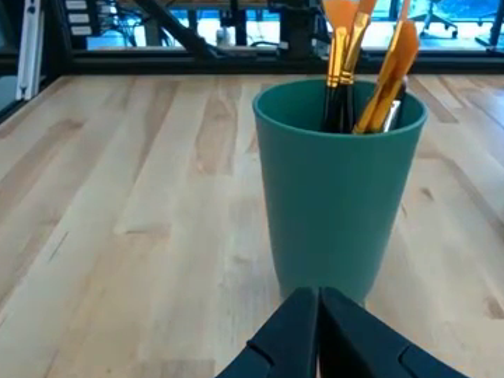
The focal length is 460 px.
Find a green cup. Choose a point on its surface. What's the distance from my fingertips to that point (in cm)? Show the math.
Where the fingertips would meet: pixel (326, 311), depth ≈ 10.9 cm
Green cup: pixel (335, 174), depth ≈ 20.4 cm
Forward = object depth − fingertip depth = 20.4 − 10.9 = 9.5 cm
Right of the fingertips ≈ 1.3 cm
Down from the fingertips ≈ -4.5 cm
Distance = √(forward² + right² + down²) = √(9.5² + 1.3² + (-4.5)²) = 10.6 cm
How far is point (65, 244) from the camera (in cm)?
33.1
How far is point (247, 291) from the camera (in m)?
0.293
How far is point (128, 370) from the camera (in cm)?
24.0
